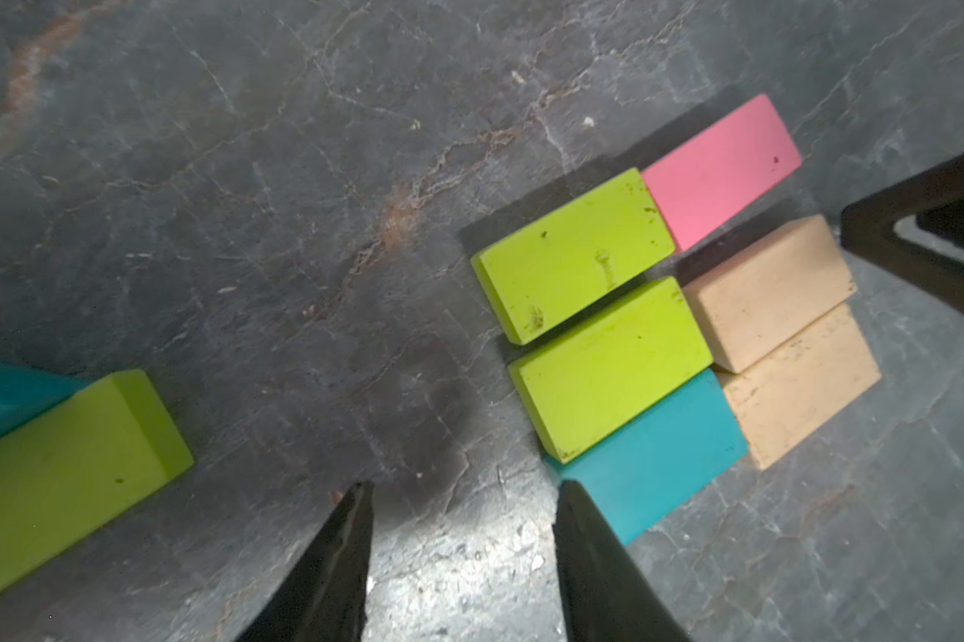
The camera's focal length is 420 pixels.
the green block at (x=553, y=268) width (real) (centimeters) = 2.9
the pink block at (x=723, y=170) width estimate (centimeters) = 2.8
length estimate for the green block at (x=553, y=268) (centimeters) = 6.3
